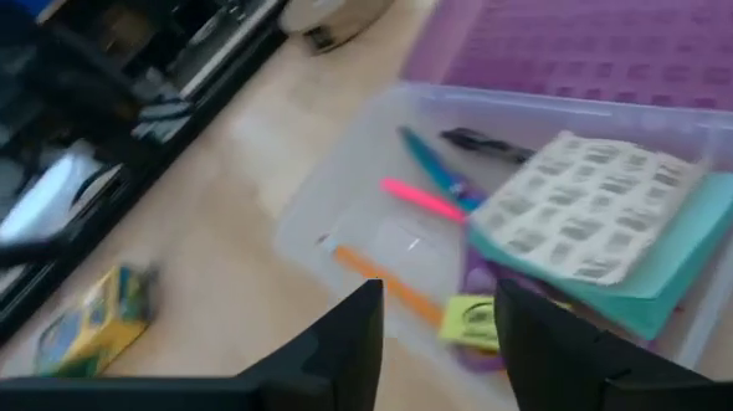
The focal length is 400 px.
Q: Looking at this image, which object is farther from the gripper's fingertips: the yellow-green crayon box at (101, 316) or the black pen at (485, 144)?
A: the yellow-green crayon box
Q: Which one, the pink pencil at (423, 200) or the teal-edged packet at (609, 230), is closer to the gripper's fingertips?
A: the teal-edged packet
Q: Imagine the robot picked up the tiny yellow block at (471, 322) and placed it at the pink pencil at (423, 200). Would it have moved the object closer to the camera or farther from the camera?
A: farther
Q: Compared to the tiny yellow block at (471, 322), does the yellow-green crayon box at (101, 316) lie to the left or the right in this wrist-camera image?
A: left
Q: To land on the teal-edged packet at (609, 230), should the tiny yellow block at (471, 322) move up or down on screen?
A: up
